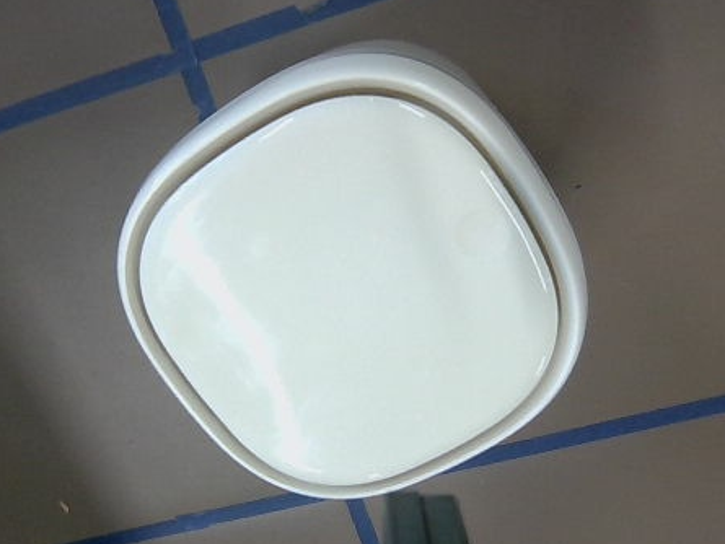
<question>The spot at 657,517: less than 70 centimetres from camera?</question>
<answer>Yes.</answer>
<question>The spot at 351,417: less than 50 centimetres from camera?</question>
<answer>Yes.</answer>
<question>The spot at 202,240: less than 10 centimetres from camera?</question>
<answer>No.</answer>
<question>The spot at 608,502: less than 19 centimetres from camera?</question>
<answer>No.</answer>
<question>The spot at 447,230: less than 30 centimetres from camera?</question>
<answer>Yes.</answer>
